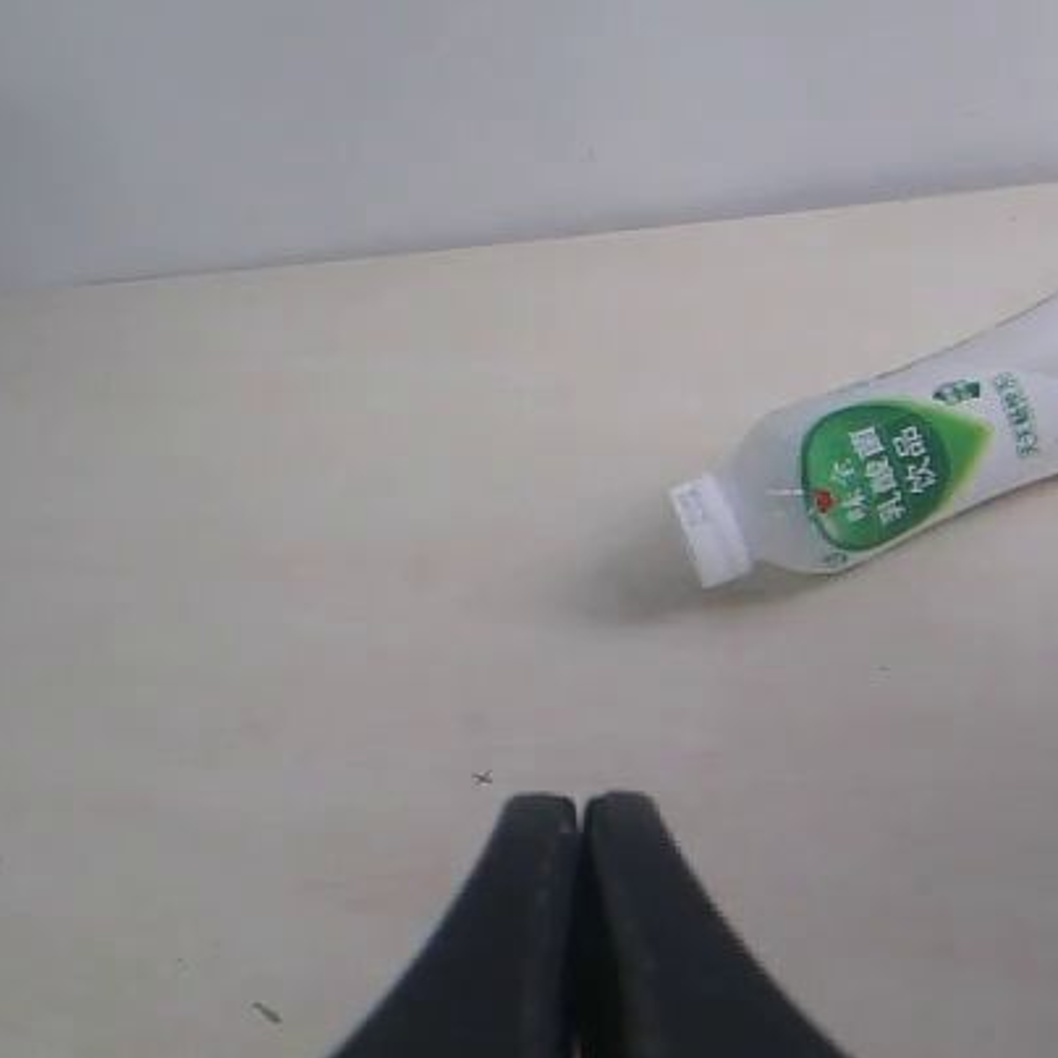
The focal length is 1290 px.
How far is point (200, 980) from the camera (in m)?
0.452
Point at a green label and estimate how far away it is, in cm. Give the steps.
Location: (886, 462)
Opposite edges: (802, 475), (967, 475)
Size in pixels = 967 - 802 = 165 px
True size: about 5.9 cm
Distance = focal length * true size / size in pixels = 1290 * 5.9 / 165 = 46.1 cm
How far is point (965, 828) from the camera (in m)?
0.399
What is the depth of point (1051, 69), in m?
0.617
